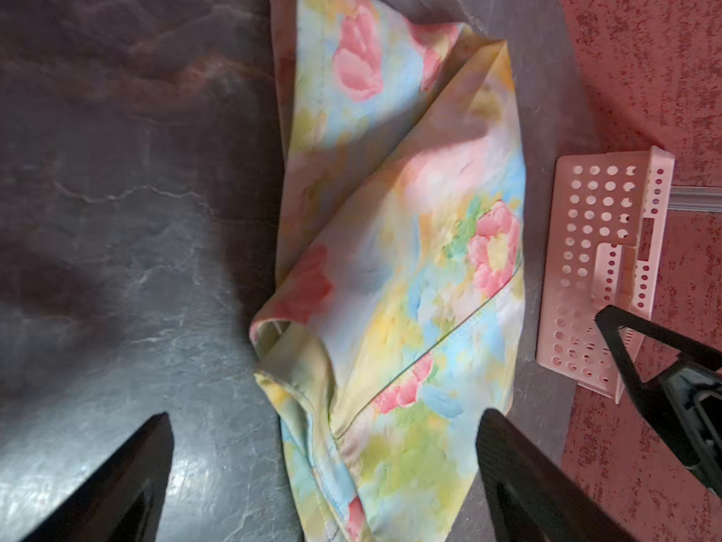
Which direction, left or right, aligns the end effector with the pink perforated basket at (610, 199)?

right

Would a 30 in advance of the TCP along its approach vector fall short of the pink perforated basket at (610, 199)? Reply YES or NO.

NO.

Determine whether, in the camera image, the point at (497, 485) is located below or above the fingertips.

Below.

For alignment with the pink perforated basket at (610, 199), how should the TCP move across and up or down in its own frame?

Right by 11.7 in, down by 2.2 in.

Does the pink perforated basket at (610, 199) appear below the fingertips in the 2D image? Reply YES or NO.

NO.

